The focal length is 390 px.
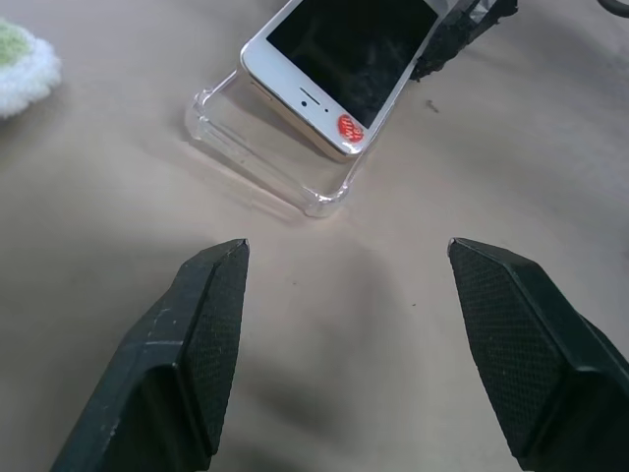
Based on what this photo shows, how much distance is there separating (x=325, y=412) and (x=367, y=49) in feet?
0.446

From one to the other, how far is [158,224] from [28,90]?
0.049m

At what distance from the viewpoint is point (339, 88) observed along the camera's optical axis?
0.471 ft

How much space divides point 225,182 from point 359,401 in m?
0.076

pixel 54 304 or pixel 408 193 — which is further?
pixel 408 193

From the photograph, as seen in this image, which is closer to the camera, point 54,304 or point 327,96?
point 54,304

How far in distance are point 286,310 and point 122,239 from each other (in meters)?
0.049

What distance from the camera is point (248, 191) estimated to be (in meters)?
0.126

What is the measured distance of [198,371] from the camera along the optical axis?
0.207 feet

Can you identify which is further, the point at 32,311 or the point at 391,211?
the point at 391,211

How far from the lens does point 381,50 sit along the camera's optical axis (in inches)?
6.33

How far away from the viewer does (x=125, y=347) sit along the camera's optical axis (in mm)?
61

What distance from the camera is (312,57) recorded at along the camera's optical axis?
0.465 ft

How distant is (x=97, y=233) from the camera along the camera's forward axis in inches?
3.99

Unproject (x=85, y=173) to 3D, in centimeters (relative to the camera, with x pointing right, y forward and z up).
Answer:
(-6.4, 10.8, 1.8)

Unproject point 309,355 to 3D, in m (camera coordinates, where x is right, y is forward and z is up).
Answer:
(-0.002, 0.107, -0.033)

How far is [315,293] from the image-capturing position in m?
0.117

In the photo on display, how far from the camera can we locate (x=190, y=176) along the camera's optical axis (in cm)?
12.0

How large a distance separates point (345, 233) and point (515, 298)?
0.221 feet

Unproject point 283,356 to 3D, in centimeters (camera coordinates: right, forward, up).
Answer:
(-0.8, 10.4, -3.2)

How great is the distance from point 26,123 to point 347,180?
9.9cm
